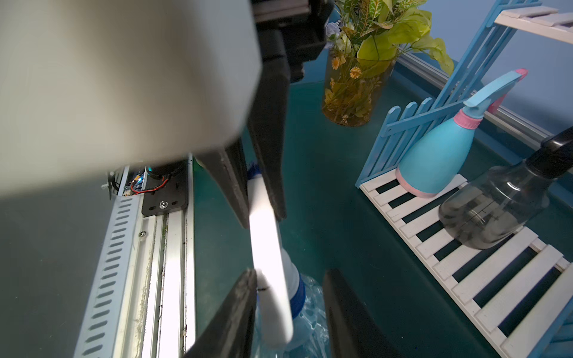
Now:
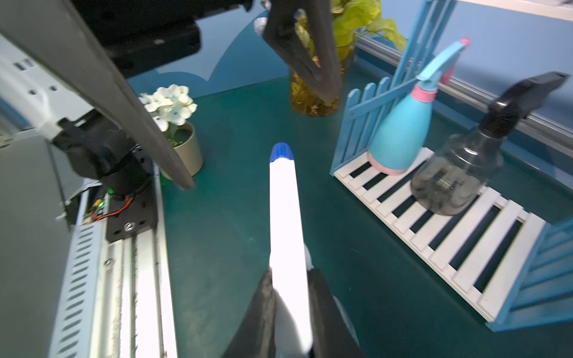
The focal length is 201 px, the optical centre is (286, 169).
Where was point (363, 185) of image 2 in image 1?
[389, 203]
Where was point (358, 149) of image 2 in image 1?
[387, 165]
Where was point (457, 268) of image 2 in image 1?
[481, 306]
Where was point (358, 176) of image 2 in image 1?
[384, 193]
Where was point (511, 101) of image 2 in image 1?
[568, 142]
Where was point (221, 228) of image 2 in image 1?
hidden
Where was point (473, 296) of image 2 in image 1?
[496, 338]
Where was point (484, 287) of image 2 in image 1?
[510, 331]
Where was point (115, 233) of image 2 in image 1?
[150, 208]
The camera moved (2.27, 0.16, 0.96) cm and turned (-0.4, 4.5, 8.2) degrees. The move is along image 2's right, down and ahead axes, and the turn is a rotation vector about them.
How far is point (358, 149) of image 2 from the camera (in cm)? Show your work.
Same point in image 1: (387, 165)
Lens distortion: small
Without the rotation = (387, 165) rotated by (0.4, -4.5, -8.2) degrees = (366, 151)
Shift in x = 366 − 358 = 8 px, too small to triangulate
Depth by eye ≈ 40.6 cm
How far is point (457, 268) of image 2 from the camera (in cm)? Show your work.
Same point in image 1: (481, 306)
Lens distortion: small, but non-square pixels can throw off triangulation
Depth by eye ≈ 29.3 cm
